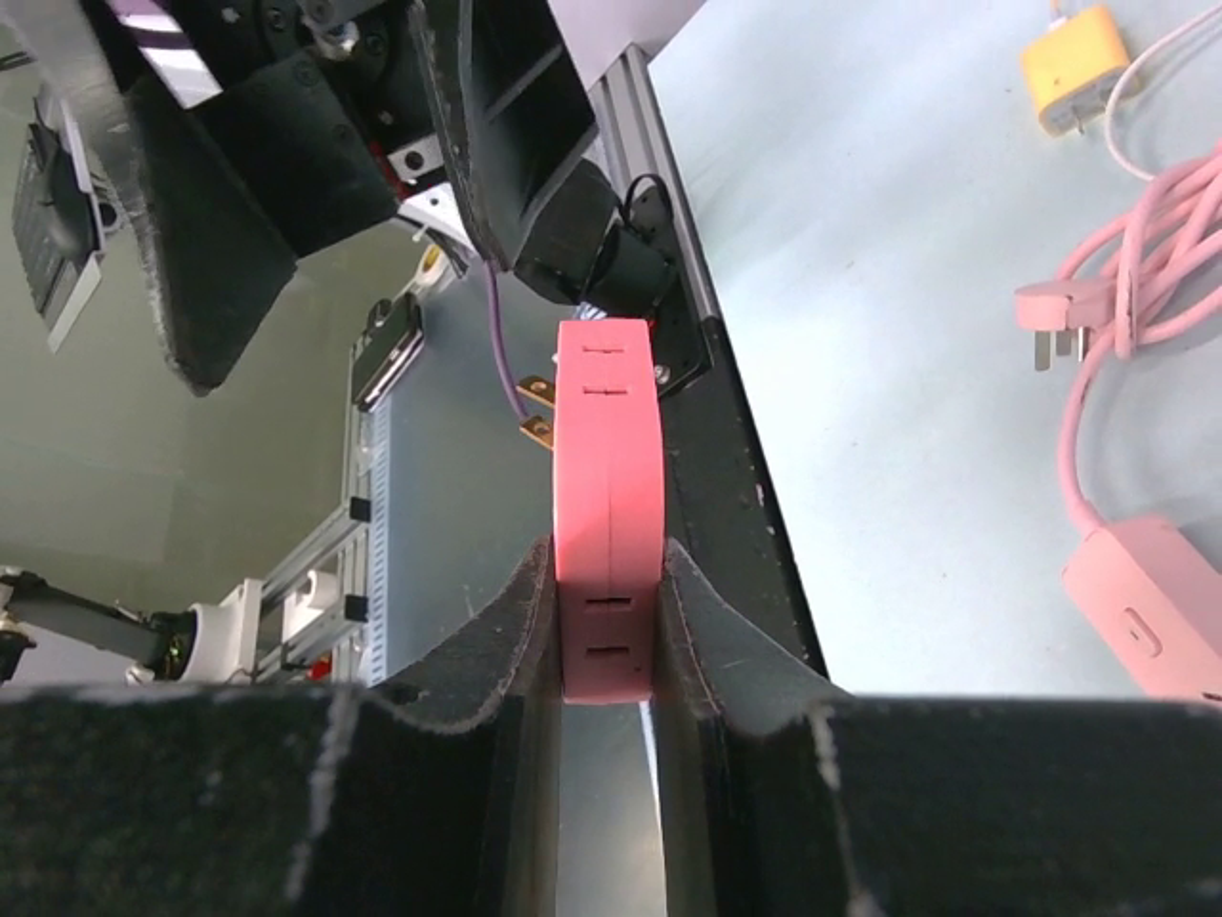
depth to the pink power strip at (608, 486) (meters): 0.11
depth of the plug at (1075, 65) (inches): 14
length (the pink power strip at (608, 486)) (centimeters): 7
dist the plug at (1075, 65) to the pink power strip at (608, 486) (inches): 15
